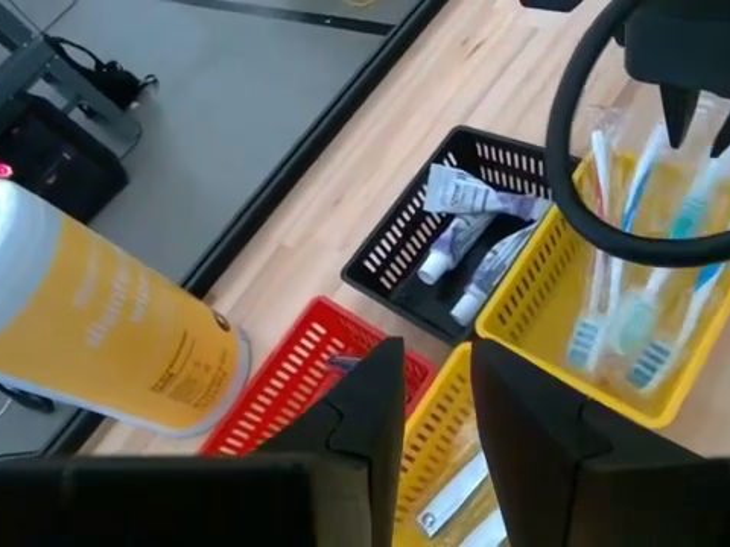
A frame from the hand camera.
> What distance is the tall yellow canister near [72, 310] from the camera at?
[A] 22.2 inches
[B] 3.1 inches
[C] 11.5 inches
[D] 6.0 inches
C
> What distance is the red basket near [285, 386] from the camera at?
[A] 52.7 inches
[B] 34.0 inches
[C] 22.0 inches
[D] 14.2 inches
D
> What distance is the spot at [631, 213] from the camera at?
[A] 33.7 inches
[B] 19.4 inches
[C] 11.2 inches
C
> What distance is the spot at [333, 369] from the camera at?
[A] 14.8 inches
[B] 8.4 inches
A
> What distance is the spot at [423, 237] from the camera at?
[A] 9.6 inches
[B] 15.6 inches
B
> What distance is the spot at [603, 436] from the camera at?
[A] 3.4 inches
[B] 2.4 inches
B
